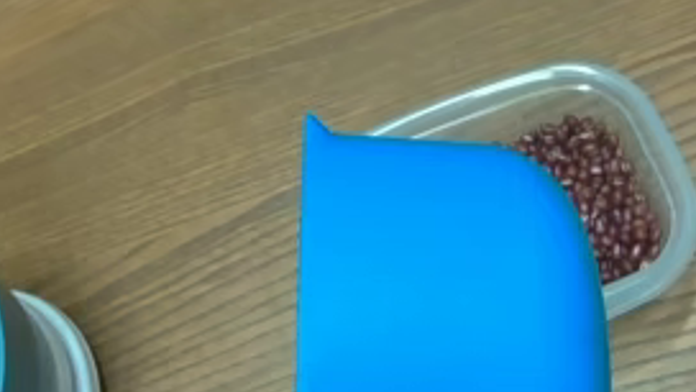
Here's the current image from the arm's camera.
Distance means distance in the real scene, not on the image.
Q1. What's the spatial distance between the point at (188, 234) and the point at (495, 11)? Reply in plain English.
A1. The Euclidean distance from the point at (188, 234) to the point at (495, 11) measures 221 mm.

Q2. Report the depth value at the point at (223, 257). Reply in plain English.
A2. The depth of the point at (223, 257) is 471 mm.

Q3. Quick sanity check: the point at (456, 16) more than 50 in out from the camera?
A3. no

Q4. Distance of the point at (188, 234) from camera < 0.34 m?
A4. no

